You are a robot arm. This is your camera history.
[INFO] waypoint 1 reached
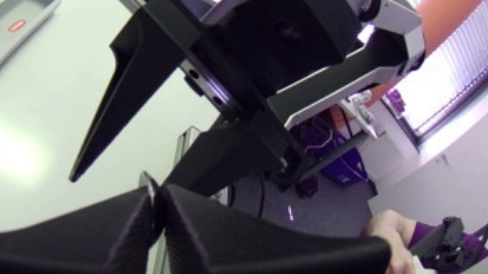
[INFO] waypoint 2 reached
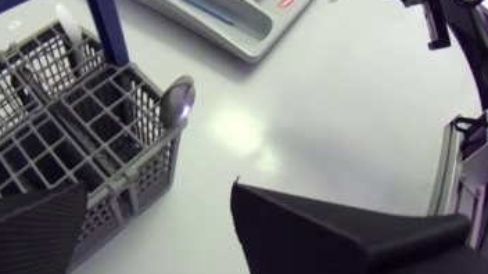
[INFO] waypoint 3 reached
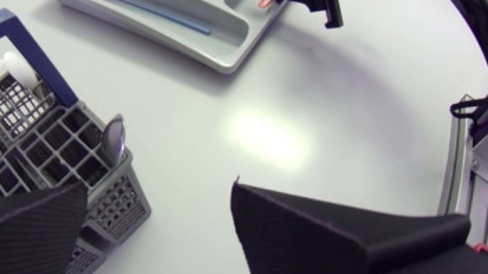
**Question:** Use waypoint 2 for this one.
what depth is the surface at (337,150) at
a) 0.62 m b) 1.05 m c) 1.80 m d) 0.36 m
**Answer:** d) 0.36 m

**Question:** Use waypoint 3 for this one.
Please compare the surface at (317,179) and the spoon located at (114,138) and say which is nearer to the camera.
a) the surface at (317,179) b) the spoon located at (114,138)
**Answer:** b) the spoon located at (114,138)

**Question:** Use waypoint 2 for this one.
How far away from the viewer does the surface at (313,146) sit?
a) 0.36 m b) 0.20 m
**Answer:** a) 0.36 m

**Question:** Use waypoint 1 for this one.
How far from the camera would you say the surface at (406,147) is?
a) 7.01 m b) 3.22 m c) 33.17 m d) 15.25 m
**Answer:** b) 3.22 m

